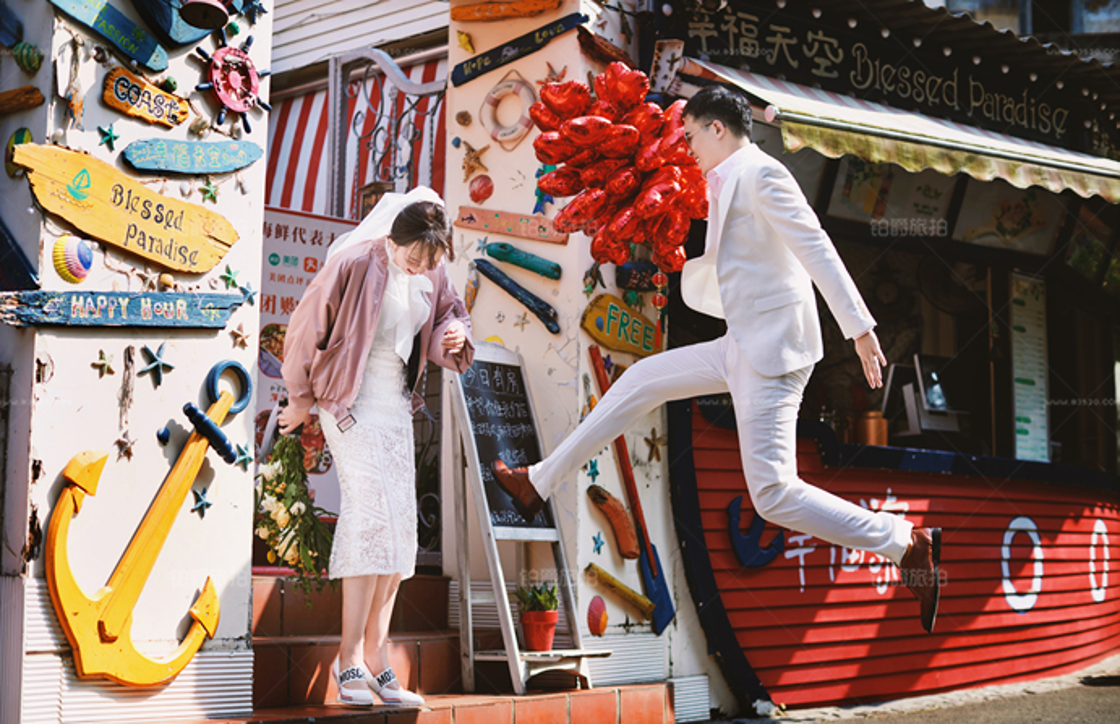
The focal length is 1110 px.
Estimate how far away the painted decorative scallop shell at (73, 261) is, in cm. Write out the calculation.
Edges: (72, 235), (72, 283)
Actual span ≈ 19.2 cm
Span in the image = 283 - 235 = 48 px
Depth = focal length * actual span / span in the image = 1110 * 19.2 / 48 = 444.0 cm
